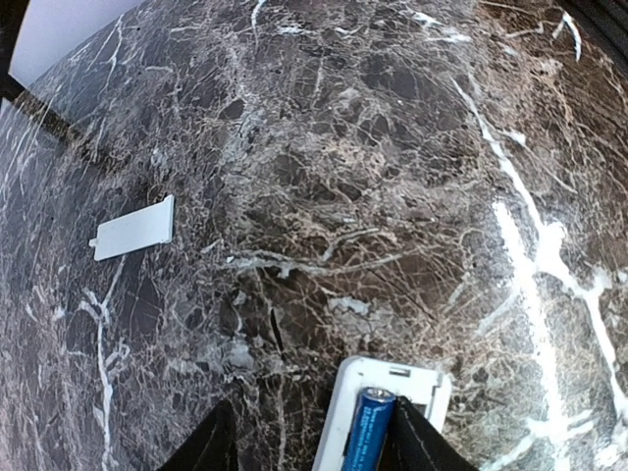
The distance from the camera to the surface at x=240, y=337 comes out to 13.5 centimetres.
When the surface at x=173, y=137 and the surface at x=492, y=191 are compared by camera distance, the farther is the surface at x=173, y=137.
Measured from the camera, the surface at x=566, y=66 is 13.4 centimetres away.
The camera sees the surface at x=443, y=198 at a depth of 13.1 centimetres.
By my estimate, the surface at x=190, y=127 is 19.1 centimetres from the camera.
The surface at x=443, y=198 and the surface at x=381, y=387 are 7.9 centimetres apart.
